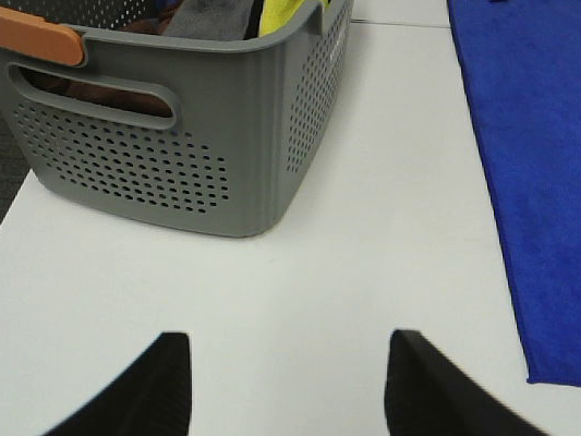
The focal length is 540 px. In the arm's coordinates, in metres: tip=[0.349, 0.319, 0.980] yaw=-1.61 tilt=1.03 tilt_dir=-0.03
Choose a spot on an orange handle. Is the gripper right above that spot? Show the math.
Orange handle: pixel (8, 29)
Going straight down, the gripper lands: below the image
Gap right in the image: about -0.170 m
Gap up in the image: about 0.248 m
Image right, in the arm's axes = (cos(yaw), sin(yaw)) = (cos(-1.61), sin(-1.61)) = (-0.039, -0.999)
Image up, in the arm's axes = (-sin(yaw), cos(yaw)) = (0.999, -0.039)
Move = gap right * image right + gap up * image up = -0.170 * (-0.039, -0.999) + 0.248 * (0.999, -0.039) = (0.254, 0.160) m
Target = tip + move = (0.349, 0.319) + (0.254, 0.160) = (0.603, 0.479) m
Distance to move = sqrt(0.254^2 + 0.160^2) = 0.300 m
Lined up (within 0.02 m)? 0.300 >= 0.02, so no
